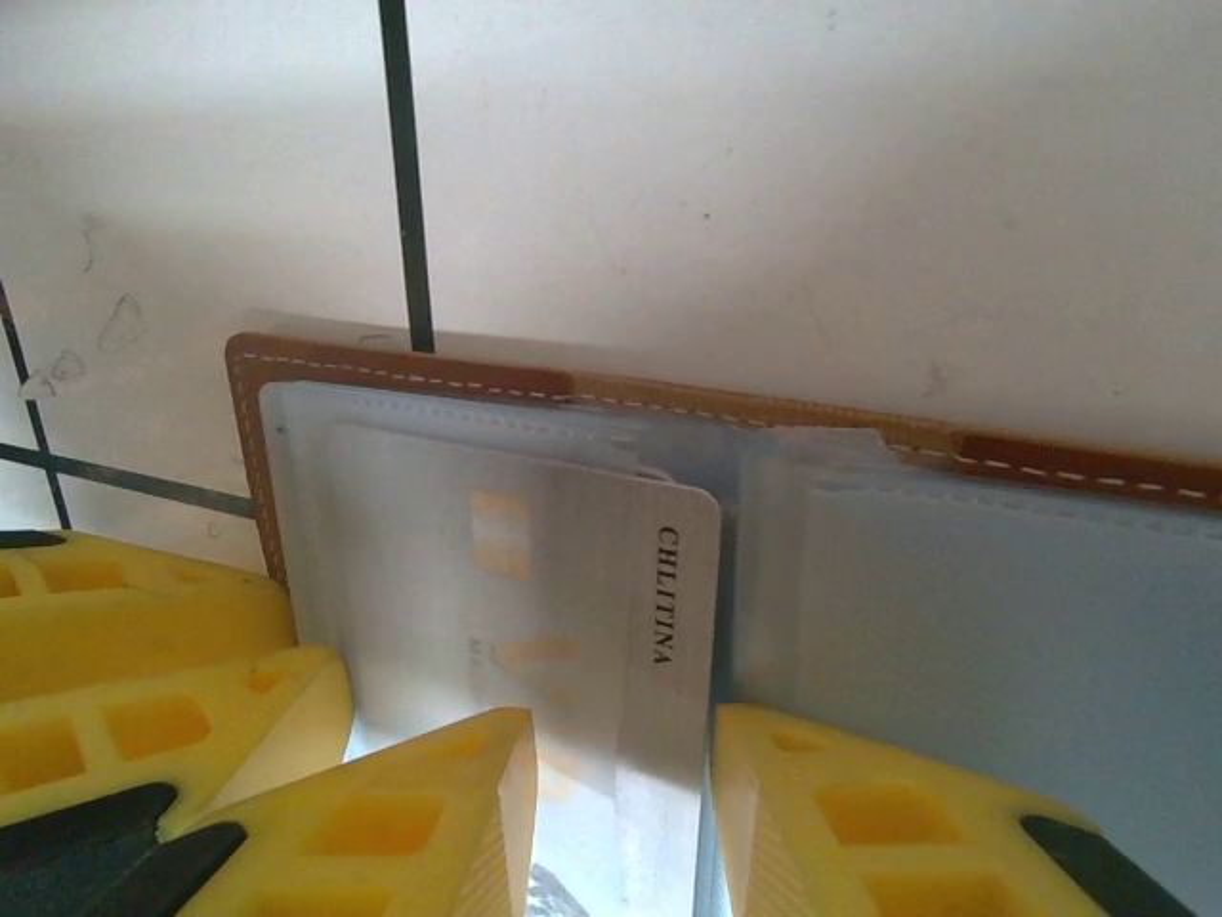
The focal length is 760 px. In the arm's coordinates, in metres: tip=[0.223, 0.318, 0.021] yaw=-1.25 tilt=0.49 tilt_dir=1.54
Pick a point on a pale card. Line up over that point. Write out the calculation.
Pale card: at (575, 633)
Where the gripper would land: (627, 745)
Gap right in the picture ≈ -0.007 m
Gap up in the picture ≈ 0.015 m
Picture right, in the arm's axes = (cos(yaw), sin(yaw)) = (cos(-1.25), sin(-1.25)) = (0.315, -0.949)
Picture up, in the arm's axes = (-sin(yaw), cos(yaw)) = (0.949, 0.315)
Move = gap right * picture right + gap up * picture up = -0.007 * (0.315, -0.949) + 0.015 * (0.949, 0.315) = (0.012, 0.011) m
Target = tip + move = (0.223, 0.318) + (0.012, 0.011) = (0.235, 0.329) m
Length of the move = sqrt(0.012^2 + 0.011^2) = 0.016 m
Already lined up (within 0.02 m)? 0.016 < 0.02, so yes
